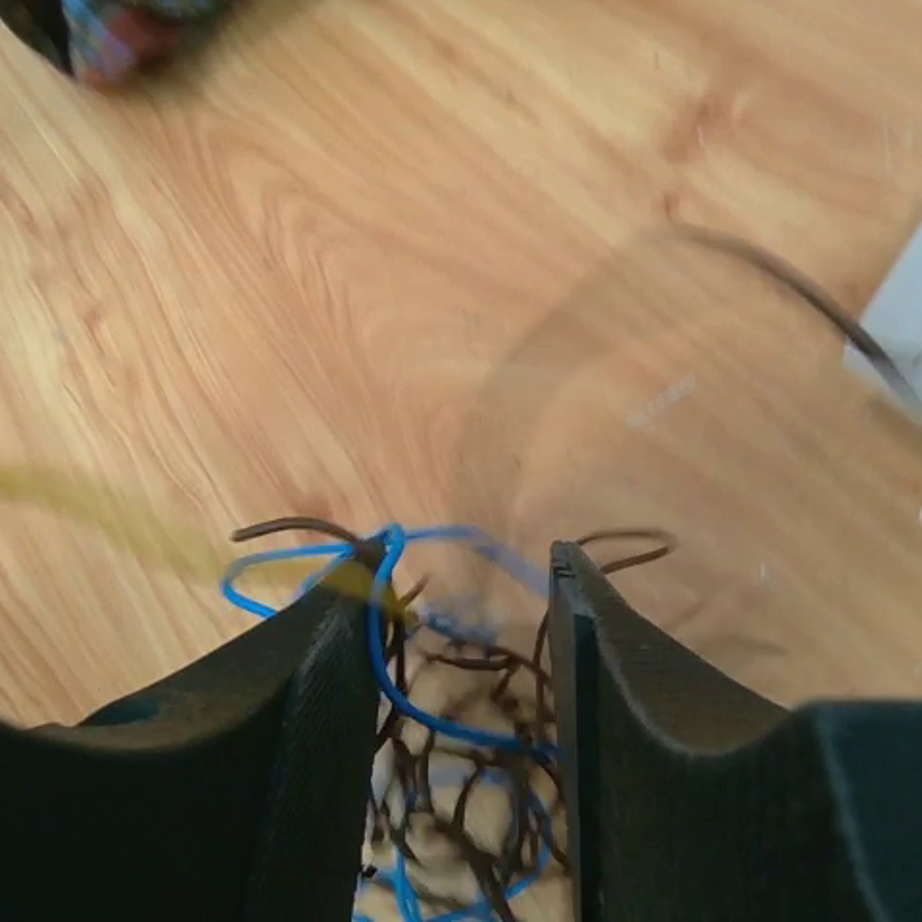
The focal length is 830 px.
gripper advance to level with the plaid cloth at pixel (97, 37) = 24.1 centimeters
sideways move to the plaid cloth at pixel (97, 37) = 15.0 centimeters to the left
